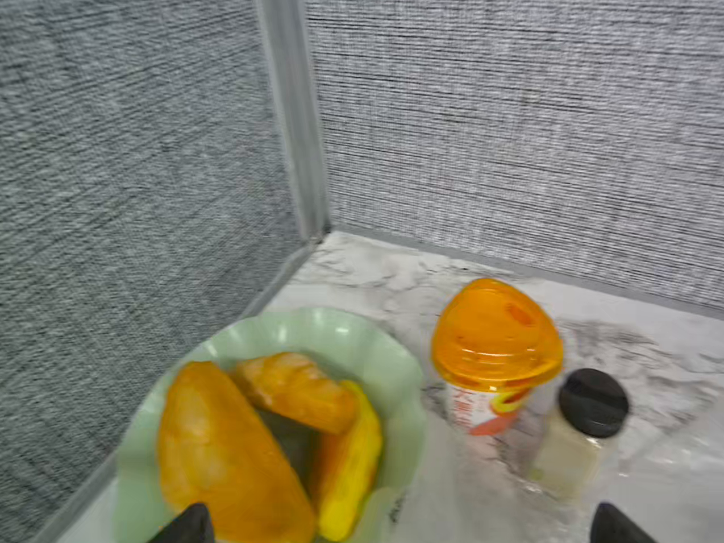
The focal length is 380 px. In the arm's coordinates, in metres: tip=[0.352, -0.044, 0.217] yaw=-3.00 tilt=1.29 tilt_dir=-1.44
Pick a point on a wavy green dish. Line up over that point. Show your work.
Wavy green dish: at (308, 322)
Spot straight below the gripper: below the picture
Offset right in the picture ≈ -0.074 m
Offset up in the picture ≈ 0.219 m
Picture right, in the arm's axes = (cos(yaw), sin(yaw)) = (cos(-3.00), sin(-3.00)) = (-0.990, -0.141)
Picture up, in the arm's axes = (-sin(yaw), cos(yaw)) = (0.141, -0.990)
Move = offset right × picture right + offset up × picture up = -0.074 × (-0.990, -0.141) + 0.219 × (0.141, -0.990) = (0.104, -0.206) m
Target = tip + move = (0.352, -0.044) + (0.104, -0.206) = (0.456, -0.250) m
Length of the move = √(0.104² + (-0.206)²) = 0.231 m
Lined up before moving (within 0.02 m)? 0.231 ≥ 0.02, so no
